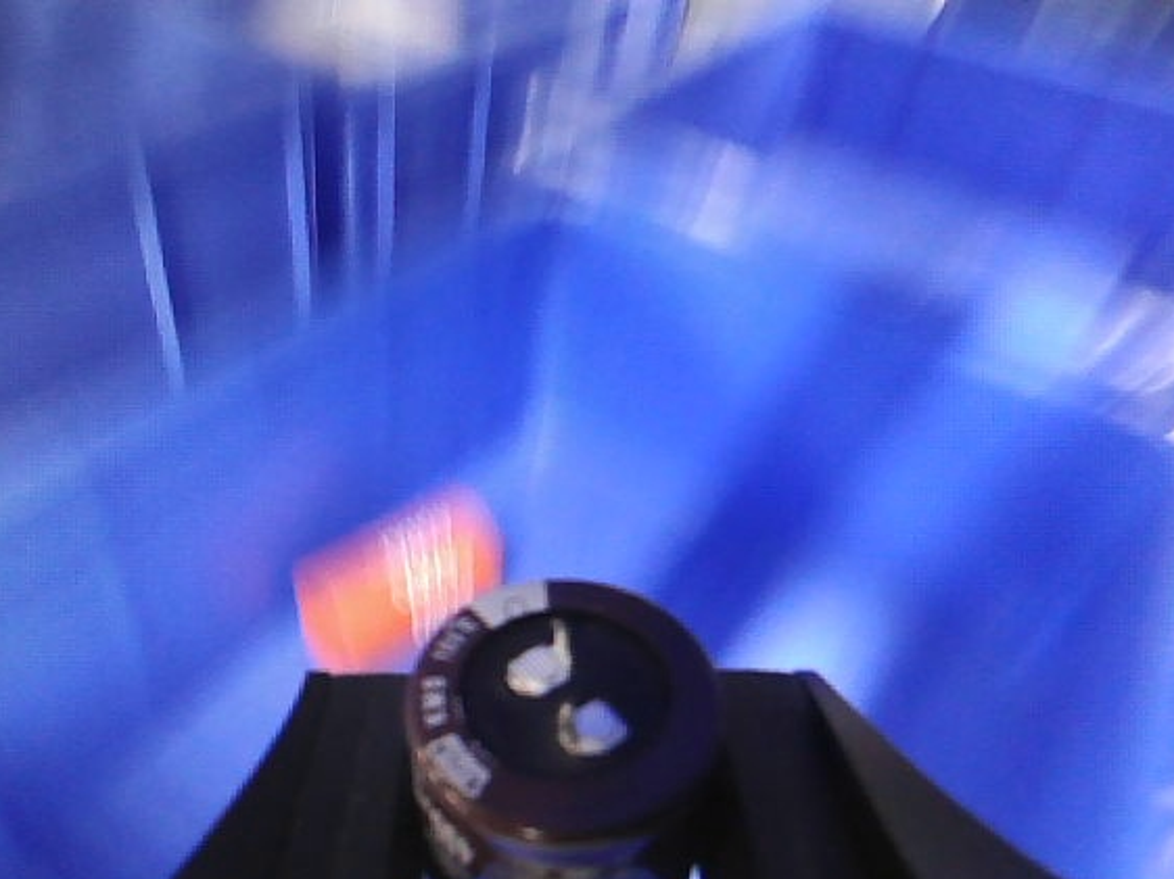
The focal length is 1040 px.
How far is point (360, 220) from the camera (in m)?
0.538
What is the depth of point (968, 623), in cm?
48.4
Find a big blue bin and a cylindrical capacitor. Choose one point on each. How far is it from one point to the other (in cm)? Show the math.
Big blue bin: pixel (840, 447), depth ≈ 48.9 cm
Cylindrical capacitor: pixel (562, 700), depth ≈ 9.5 cm
Difference in the image plane ≈ 13.7 cm
Depth difference = 48.9 - 9.5 = 39.4 cm
Straight-line distance = √(difference in the image plane² + depth difference²) = √(13.7² + 39.4²) = 41.7 cm
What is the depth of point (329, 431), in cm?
41.7
